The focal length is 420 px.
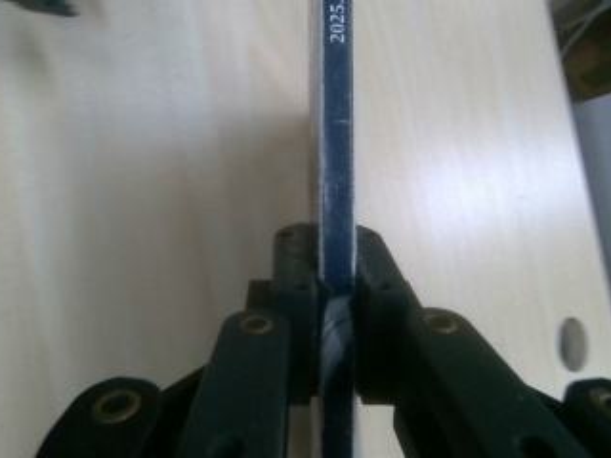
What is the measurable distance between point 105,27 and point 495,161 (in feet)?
1.03

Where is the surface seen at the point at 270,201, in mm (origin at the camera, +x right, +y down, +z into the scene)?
(-21, -16, 244)

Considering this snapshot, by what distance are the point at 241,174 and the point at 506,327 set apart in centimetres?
26.0

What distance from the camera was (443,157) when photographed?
0.33 m

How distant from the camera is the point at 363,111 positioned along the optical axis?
294 mm

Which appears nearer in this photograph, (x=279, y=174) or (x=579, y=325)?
(x=279, y=174)

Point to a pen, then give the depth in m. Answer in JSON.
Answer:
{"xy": [337, 144], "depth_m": 0.084}

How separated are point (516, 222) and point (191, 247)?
294mm

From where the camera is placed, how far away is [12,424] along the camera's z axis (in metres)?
0.16

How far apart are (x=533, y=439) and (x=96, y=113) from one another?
21.7cm

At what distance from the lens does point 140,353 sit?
19.3cm

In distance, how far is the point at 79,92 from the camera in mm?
198

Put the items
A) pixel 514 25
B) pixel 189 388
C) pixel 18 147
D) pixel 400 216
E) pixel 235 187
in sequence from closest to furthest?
pixel 189 388 < pixel 18 147 < pixel 235 187 < pixel 400 216 < pixel 514 25

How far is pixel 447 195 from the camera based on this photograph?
1.087 feet

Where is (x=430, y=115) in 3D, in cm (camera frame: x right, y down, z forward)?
(9.8, -8.9, 33.1)

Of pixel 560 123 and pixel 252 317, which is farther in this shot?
pixel 560 123

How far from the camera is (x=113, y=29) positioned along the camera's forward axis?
0.21 m

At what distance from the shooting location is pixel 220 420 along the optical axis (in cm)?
5.1
